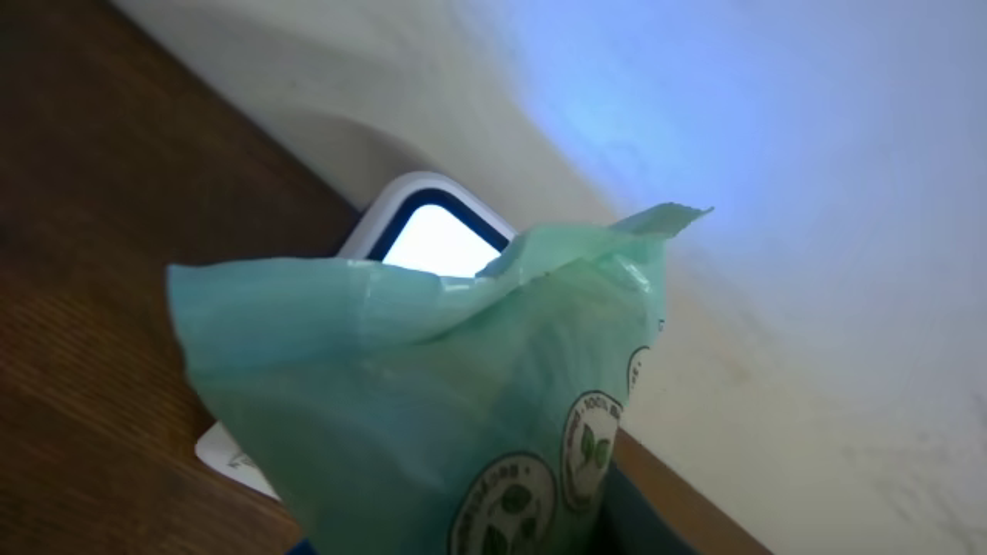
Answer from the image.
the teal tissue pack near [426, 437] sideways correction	0.3 in to the left
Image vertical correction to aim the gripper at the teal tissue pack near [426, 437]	Up
